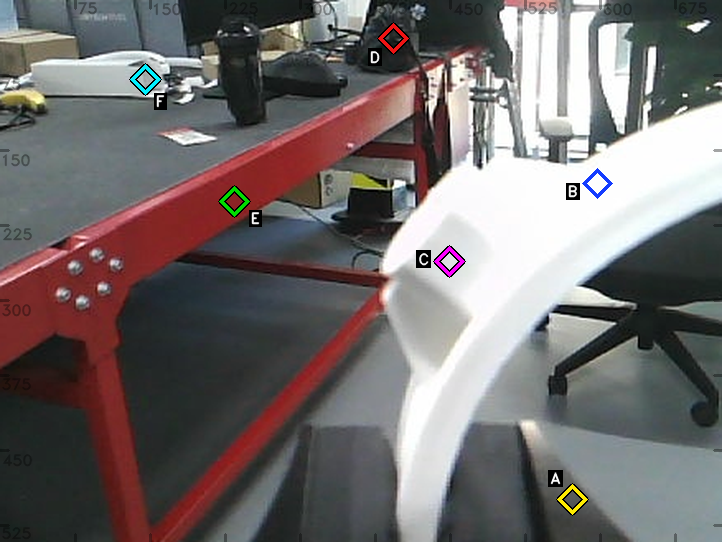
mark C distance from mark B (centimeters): 2
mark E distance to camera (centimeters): 142
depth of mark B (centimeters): 9
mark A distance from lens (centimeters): 9
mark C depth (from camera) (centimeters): 10
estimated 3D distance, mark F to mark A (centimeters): 205
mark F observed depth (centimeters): 201
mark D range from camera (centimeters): 213
